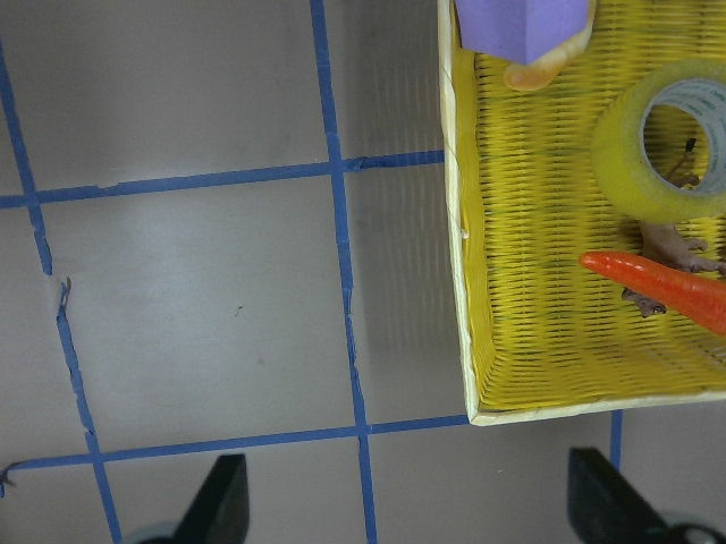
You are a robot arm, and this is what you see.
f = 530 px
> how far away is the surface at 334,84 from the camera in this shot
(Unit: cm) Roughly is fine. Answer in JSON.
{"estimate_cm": 40}
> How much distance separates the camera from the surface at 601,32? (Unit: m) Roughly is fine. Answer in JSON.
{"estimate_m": 0.38}
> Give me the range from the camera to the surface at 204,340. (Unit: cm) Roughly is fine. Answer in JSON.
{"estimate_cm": 45}
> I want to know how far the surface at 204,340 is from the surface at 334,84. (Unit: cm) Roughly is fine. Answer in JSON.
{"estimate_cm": 23}
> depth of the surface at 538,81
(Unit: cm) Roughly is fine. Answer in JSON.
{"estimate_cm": 37}
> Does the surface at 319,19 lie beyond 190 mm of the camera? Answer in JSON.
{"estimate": true}
